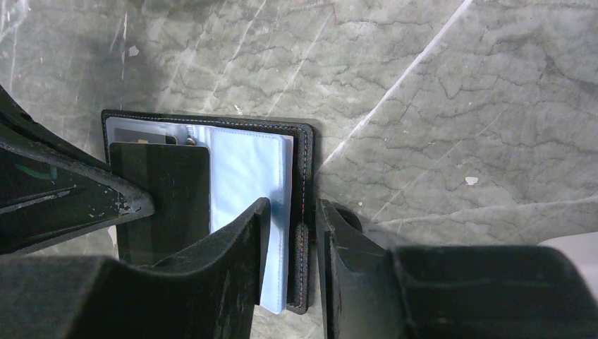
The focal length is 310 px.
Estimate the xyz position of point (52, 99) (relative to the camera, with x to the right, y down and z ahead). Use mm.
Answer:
(-199, -54, 239)

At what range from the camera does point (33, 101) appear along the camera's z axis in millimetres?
251

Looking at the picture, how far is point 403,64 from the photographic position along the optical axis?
12.5 centimetres

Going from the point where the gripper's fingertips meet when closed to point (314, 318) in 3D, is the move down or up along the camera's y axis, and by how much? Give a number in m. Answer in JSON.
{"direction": "down", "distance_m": 0.066}

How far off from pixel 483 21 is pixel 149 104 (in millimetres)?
184

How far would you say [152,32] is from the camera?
18.0 cm

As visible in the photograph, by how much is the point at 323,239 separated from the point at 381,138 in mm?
57

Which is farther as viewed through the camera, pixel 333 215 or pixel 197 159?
pixel 197 159

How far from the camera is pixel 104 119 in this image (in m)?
0.203

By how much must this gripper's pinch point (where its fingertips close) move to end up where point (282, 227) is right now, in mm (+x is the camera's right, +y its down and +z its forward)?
(-5, 11, 3)

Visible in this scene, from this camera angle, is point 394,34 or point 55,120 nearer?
point 394,34

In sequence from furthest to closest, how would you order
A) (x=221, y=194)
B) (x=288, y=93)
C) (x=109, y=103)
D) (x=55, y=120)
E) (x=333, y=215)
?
1. (x=55, y=120)
2. (x=109, y=103)
3. (x=221, y=194)
4. (x=288, y=93)
5. (x=333, y=215)

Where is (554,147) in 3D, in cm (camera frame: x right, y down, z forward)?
(9.0, -0.7, 10.9)

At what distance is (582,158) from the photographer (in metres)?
0.107

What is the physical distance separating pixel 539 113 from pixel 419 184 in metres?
0.050

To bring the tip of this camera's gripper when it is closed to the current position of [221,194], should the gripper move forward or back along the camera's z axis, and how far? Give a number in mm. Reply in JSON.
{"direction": "forward", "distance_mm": 24}

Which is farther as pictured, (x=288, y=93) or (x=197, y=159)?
(x=197, y=159)

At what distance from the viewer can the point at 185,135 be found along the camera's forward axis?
17.7 cm

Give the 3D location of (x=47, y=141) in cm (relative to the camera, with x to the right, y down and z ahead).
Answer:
(-13.7, -1.4, 16.1)

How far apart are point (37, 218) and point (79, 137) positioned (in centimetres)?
9.8

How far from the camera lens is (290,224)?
0.155 m

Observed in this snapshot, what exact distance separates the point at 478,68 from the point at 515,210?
5.7 cm

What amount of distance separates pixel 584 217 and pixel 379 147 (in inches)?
3.06

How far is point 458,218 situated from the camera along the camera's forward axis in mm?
128

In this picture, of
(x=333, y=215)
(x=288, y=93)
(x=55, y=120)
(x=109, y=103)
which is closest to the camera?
(x=333, y=215)

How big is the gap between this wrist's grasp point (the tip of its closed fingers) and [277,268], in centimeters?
3.5

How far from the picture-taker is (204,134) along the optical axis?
0.557 feet
